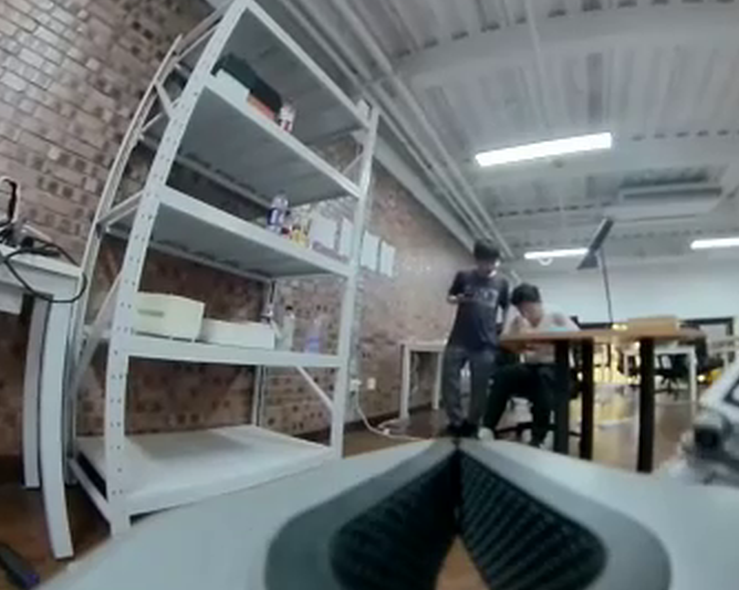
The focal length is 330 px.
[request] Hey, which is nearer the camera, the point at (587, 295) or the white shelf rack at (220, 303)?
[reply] the white shelf rack at (220, 303)
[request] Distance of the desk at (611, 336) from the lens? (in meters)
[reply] ~1.01 m
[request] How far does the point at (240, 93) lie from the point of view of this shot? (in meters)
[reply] ~1.06 m
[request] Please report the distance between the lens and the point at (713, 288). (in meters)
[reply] ~3.25 m
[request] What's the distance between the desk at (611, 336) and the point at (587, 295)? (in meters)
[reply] ~3.74 m
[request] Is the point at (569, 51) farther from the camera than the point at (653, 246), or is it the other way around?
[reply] the point at (653, 246)
